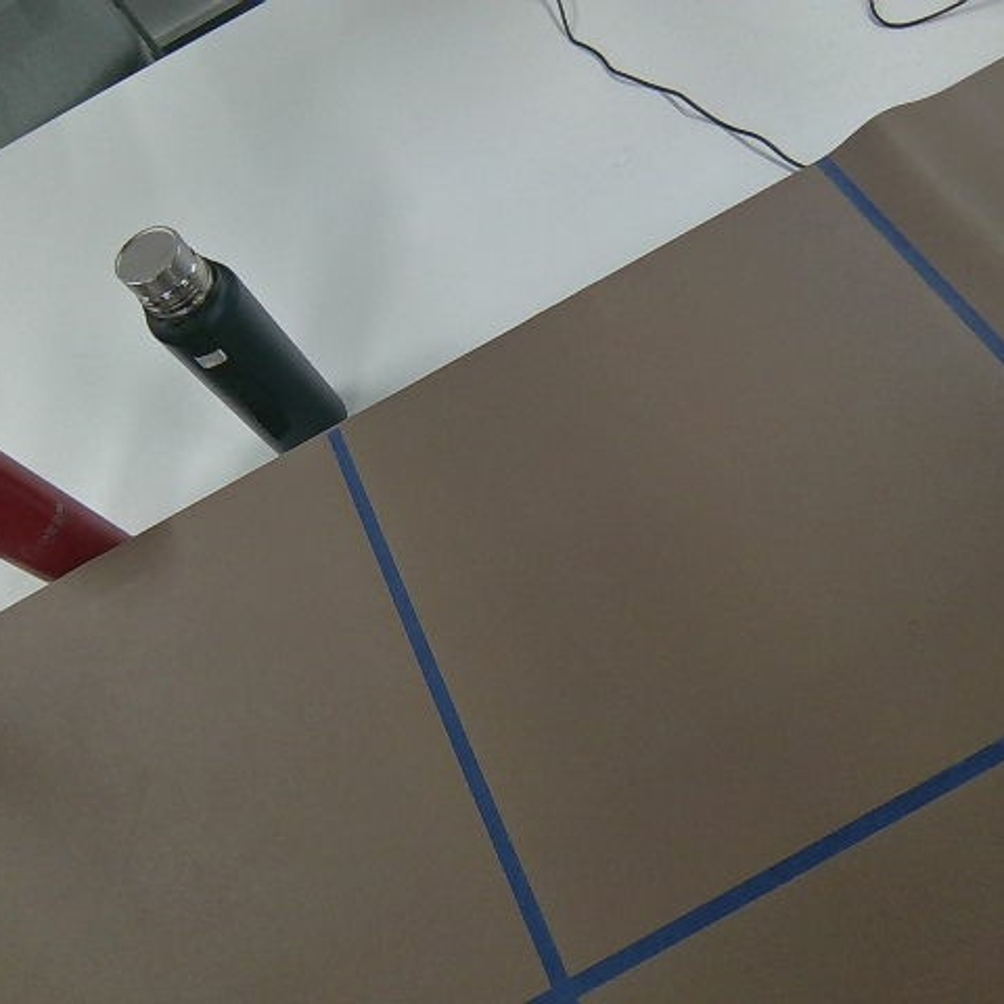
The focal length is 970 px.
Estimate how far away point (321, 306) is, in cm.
88.6
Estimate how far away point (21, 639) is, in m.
0.677
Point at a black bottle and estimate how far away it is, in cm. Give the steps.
Position in the image: (203, 312)
Opposite edges: (194, 371), (260, 306)
Size in the image = sqrt((260 - 194)^2 + (371 - 306)^2) = 93 px
Physical size ≈ 6.5 cm
Distance from the camera = focal length * physical size / size in the image = 970 * 6.5 / 93 = 67.8 cm
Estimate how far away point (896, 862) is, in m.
0.489
